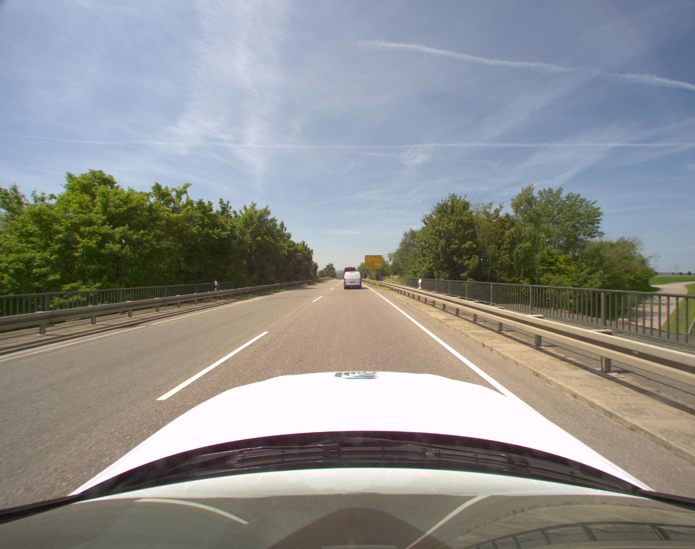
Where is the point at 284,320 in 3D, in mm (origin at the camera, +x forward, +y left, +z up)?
(8834, 2295, -1592)

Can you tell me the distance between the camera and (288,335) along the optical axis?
662 centimetres

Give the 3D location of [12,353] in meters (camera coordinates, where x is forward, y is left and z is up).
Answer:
(5.58, 7.28, -1.70)

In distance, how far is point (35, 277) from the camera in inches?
427

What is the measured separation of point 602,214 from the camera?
33784 mm

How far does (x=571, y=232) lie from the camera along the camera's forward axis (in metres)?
34.8

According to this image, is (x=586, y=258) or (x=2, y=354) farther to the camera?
(x=586, y=258)

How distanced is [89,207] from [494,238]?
30.3m

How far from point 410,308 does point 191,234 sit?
51.1 feet

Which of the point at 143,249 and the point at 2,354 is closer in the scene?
the point at 2,354

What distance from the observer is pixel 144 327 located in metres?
8.20

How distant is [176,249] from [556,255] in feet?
140

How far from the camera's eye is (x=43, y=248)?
11.8 m

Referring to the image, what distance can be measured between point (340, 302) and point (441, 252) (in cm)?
1161

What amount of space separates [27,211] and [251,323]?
604 inches

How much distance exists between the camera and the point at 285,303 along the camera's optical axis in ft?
49.0

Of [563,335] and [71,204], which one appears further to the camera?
[71,204]

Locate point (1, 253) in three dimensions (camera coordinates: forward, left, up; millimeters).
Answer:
(11207, 15137, 815)

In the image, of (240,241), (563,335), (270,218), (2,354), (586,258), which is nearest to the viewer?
(563,335)

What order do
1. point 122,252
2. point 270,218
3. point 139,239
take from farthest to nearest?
point 270,218 > point 139,239 > point 122,252

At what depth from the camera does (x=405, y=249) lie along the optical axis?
110 ft

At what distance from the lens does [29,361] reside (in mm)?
5018

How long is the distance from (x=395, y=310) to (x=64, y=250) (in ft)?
49.0
